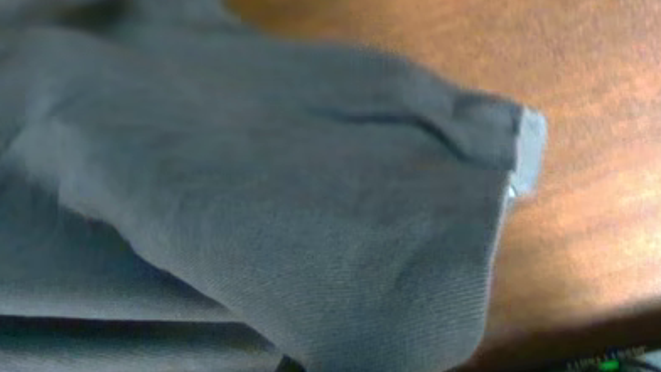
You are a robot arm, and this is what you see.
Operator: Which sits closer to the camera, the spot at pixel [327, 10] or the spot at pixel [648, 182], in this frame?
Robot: The spot at pixel [648, 182]
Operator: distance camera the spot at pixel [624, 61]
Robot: 30.8 centimetres
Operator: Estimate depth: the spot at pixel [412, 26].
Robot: 34.7 centimetres
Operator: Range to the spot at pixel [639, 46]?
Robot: 30.4 centimetres
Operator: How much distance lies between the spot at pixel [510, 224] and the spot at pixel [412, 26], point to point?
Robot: 14.1 centimetres
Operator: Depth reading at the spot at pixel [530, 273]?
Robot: 34.1 centimetres
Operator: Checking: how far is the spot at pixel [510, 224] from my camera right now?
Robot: 34.1 centimetres
